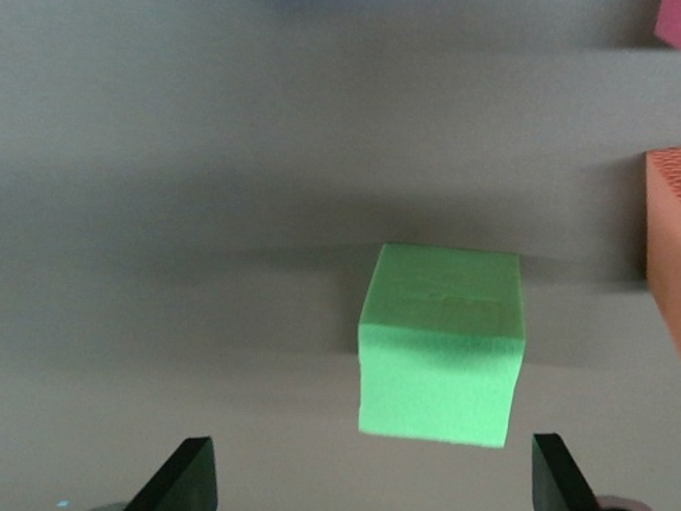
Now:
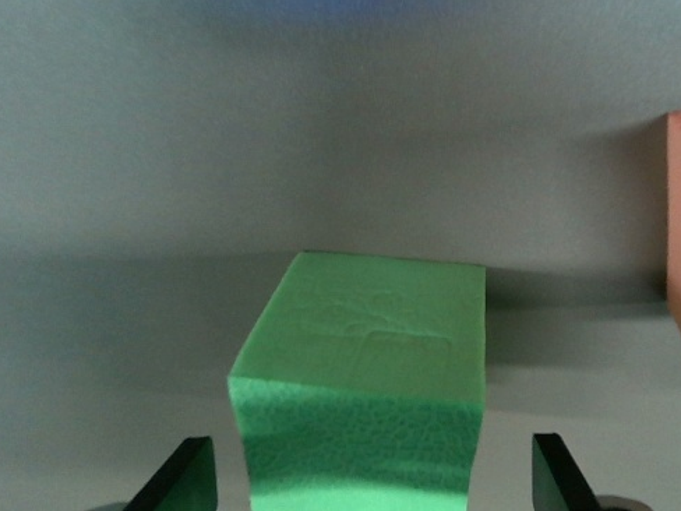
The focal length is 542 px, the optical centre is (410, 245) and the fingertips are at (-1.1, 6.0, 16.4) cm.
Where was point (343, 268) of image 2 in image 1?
[419, 255]
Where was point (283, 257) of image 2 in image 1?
[373, 247]
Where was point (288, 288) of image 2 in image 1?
[382, 268]
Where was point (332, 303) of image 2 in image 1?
[416, 278]
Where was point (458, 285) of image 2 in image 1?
[501, 267]
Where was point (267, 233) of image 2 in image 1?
[361, 231]
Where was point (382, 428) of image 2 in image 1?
[458, 357]
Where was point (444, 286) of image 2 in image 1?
[491, 268]
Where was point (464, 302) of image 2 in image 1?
[506, 278]
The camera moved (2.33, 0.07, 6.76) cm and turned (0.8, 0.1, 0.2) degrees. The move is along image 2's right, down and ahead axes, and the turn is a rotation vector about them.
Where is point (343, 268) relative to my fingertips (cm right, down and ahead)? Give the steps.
Match in image 1: (419, 255)
Lens distortion: small
With the camera's turn undone = (419, 255) rotated by (-0.8, -0.1, -0.2) degrees = (418, 263)
Parallax in x = 418 - 343 = 75 px
Pixels from centre = 418 - 410 = 8 px
Depth = (focal length · move right - pixels from centre · move ahead) / parallax = (542 · 2.33 - 8 · 6.76) / 75 = (1262.86 - 54.08) / 75 = 1208.78 / 75 = 16.1 cm
Right of the camera = (x - centre x) · depth / focal length = (343 - 410) · 16.1 / 542 = -2.0 cm
Down from the camera = (y - centre y) · depth / focal length = (268 - 245) · 16.1 / 542 = 0.7 cm
From the fingertips = (right, down, depth) - fingertips = (-2.0, 0.7, 16.1) - (-1.1, 6.0, 16.4) = (-0.9, -5.3, -0.3) cm
Would closing now pinch that exact spot? no
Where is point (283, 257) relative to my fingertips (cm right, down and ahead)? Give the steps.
Match in image 1: (373, 247)
Lens distortion: small
With the camera's turn undone = (373, 247) rotated by (-0.8, -0.1, -0.2) degrees = (372, 255)
Parallax in x = 372 - 283 = 89 px
Pixels from centre = 372 - 410 = -38 px
Depth = (focal length · move right - pixels from centre · move ahead) / parallax = (542 · 2.33 - (-38) · 6.76) / 89 = (1262.86 - (-256.88)) / 89 = 1519.74 / 89 = 17.1 cm
Right of the camera = (x - centre x) · depth / focal length = (283 - 410) · 17.1 / 542 = -4.0 cm
Down from the camera = (y - centre y) · depth / focal length = (257 - 245) · 17.1 / 542 = 0.4 cm
From the fingertips = (right, down, depth) - fingertips = (-4.0, 0.4, 17.1) - (-1.1, 6.0, 16.4) = (-2.9, -5.6, 0.7) cm
Would closing now pinch that exact spot? no
